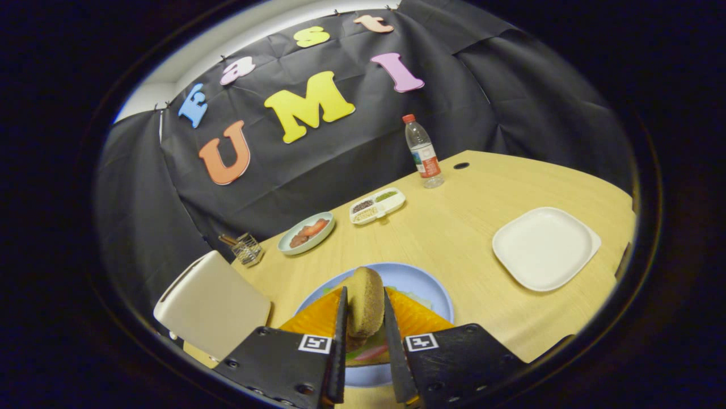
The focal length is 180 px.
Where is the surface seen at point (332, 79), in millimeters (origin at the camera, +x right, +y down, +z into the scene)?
(-168, -679, 623)

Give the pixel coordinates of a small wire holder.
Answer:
[247,249]

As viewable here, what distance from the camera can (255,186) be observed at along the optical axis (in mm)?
736

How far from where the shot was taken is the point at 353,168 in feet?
2.54

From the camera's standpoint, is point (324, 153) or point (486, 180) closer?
point (486, 180)

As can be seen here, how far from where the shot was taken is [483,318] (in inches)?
5.09

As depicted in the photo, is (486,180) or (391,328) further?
(486,180)

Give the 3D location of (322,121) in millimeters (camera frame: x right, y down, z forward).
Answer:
(-200, -432, 696)

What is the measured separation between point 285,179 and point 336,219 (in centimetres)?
36.4

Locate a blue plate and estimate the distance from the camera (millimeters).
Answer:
(422,284), 190 millimeters

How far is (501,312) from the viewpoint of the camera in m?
0.12

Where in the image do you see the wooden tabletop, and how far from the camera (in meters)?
(476, 221), 0.286 meters

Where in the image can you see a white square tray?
(544, 247)

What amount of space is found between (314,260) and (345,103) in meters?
0.72

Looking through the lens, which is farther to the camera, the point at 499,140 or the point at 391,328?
the point at 499,140

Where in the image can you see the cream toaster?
(212, 304)

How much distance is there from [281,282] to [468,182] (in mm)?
550

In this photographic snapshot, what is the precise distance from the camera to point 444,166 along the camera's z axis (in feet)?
1.98

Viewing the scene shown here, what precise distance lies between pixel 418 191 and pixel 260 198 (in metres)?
0.70

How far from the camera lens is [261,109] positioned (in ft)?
2.06

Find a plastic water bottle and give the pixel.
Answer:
(422, 152)

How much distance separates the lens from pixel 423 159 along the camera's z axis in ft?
1.48

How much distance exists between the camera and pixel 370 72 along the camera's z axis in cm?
61.9
